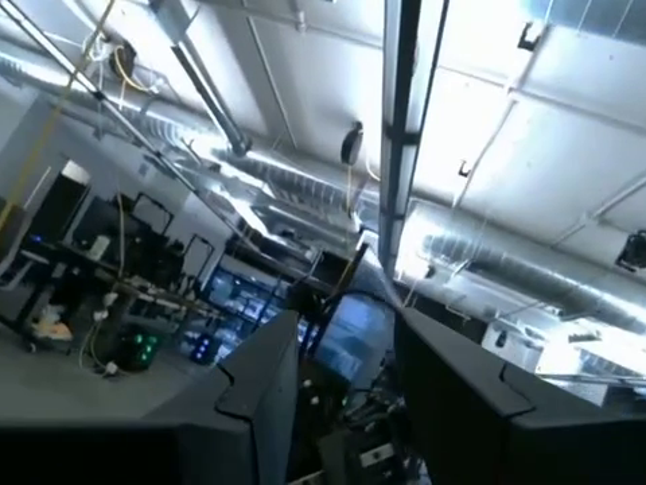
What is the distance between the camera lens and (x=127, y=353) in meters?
4.358

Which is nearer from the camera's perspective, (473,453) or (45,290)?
(473,453)

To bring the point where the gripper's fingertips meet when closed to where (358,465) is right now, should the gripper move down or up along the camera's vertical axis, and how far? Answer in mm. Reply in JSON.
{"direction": "down", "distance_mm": 156}

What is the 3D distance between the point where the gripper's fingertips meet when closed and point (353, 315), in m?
1.026

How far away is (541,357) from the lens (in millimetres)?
5191

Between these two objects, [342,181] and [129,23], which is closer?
[129,23]

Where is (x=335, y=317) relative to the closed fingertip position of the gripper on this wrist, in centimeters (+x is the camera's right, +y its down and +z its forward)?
(2.3, 15.4, 90.9)

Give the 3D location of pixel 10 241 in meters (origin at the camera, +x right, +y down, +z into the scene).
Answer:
(-2.552, -0.006, 3.398)

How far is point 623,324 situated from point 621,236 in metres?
1.116

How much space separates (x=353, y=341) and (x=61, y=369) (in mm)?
3375

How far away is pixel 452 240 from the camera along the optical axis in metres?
4.463

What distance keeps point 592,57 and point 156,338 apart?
448.8 cm

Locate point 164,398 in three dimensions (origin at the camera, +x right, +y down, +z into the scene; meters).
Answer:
(-1.549, 1.518, 4.152)

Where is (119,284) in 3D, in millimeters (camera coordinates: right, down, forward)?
(-2051, 425, 4261)

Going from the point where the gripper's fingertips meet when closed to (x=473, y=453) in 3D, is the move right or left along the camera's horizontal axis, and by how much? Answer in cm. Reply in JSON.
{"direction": "right", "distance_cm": 1.9}

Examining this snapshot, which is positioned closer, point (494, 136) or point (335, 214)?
point (494, 136)

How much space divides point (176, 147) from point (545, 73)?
394.1 centimetres

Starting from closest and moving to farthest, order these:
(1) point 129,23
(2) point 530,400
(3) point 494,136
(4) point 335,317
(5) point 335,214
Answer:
(2) point 530,400, (4) point 335,317, (3) point 494,136, (1) point 129,23, (5) point 335,214

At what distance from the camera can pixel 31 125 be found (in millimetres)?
4850

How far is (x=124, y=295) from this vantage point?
4.404 meters

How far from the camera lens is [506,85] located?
2.706 meters

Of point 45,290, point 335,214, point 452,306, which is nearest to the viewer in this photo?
point 45,290

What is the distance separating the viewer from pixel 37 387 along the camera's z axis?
304.8 centimetres

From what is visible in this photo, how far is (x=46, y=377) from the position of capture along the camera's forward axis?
10.700ft

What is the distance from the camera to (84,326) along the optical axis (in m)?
4.171

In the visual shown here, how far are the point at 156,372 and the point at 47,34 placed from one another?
351.3 cm

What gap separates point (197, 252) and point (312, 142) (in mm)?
2166
